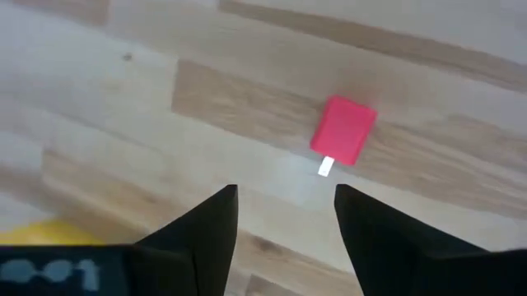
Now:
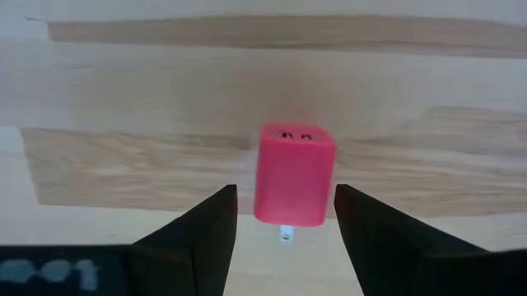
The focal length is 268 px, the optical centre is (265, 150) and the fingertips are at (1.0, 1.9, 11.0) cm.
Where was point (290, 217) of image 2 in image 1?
[333, 154]
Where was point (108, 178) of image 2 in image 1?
[218, 105]
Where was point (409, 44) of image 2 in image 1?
[449, 65]
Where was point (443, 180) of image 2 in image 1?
[450, 172]
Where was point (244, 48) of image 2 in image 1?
[338, 42]
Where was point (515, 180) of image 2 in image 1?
[509, 189]
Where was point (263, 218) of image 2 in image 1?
[315, 149]
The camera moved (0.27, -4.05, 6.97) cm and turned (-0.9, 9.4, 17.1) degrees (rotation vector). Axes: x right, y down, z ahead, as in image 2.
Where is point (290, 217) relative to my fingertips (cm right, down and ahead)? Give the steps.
Same point in image 1: (333, 154)
Lens distortion: small
With the camera's turn undone = (333, 154) rotated by (0.9, -9.4, -17.1) degrees = (286, 137)
Parallax in y = 137 - 217 = -80 px
Pixels from centre = 137 - 150 = -13 px
Depth = (focal length * move down - pixels from centre * move ahead) / parallax = (268 * (-4.05) - (-13) * 6.97) / (-80) = (-1085.4 - (-90.61)) / (-80) = -994.79 / (-80) = 12.4 cm
Right of the camera = (x - centre x) * depth / focal length = (290 - 265) * 12.4 / 268 = 1.2 cm
Down from the camera = (y - centre y) * depth / focal length = (217 - 150) * 12.4 / 268 = 3.1 cm
Offset = (right, down, depth) - fingertips = (1.2, 3.1, 12.4) - (1.0, 1.9, 11.0) = (0.2, 1.2, 1.4) cm
Between the fingers? maybe
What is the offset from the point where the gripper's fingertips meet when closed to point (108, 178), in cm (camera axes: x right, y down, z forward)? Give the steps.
Same point in image 1: (218, 105)
Lens distortion: small
With the camera's turn undone = (218, 105) rotated by (0.9, -9.4, -17.1) degrees = (159, 122)
Parallax in y = 122 - 178 = -56 px
Pixels from centre = 122 - 150 = -28 px
Depth = (focal length * move down - pixels from centre * move ahead) / parallax = (268 * (-4.05) - (-28) * 6.97) / (-56) = (-1085.4 - (-195.16)) / (-56) = -890.24 / (-56) = 15.9 cm
Right of the camera = (x - centre x) * depth / focal length = (108 - 265) * 15.9 / 268 = -9.3 cm
Down from the camera = (y - centre y) * depth / focal length = (178 - 150) * 15.9 / 268 = 1.7 cm
Offset = (right, down, depth) - fingertips = (-9.3, 1.7, 15.9) - (1.0, 1.9, 11.0) = (-10.3, -0.2, 4.9) cm
Between the fingers? no
